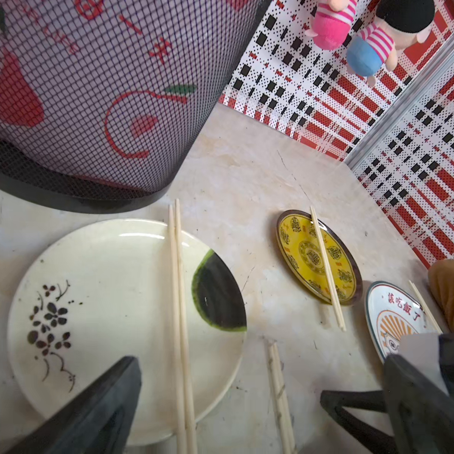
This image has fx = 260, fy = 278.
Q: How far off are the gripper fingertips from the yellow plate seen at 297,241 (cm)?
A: 27.8
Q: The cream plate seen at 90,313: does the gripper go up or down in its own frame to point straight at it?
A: down
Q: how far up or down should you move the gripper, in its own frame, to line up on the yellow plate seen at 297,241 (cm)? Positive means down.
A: 9.8
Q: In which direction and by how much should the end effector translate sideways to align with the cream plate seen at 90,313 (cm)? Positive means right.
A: -11.1
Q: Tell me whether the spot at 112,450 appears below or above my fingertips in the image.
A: below
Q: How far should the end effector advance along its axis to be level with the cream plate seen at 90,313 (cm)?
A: 6.3
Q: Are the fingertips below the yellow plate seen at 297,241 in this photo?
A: yes
